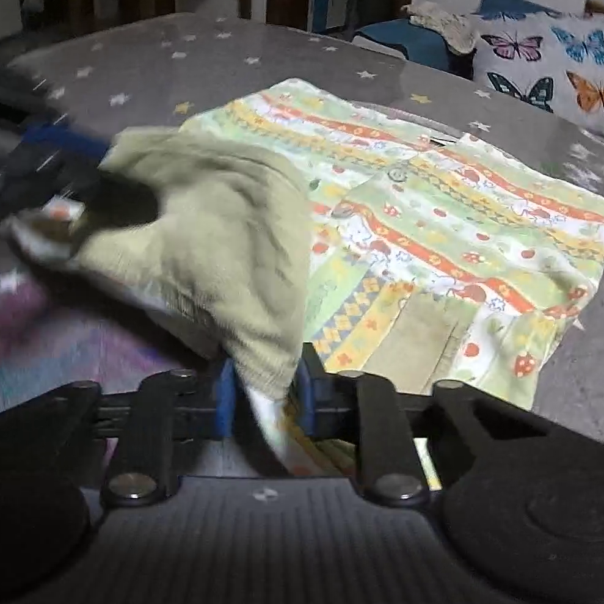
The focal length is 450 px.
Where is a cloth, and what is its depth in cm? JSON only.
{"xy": [219, 268], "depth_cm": 13.5}
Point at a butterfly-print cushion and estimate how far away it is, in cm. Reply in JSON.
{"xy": [562, 64], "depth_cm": 116.6}
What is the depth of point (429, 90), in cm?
48.5
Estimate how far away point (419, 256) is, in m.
0.260
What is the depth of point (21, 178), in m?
0.135
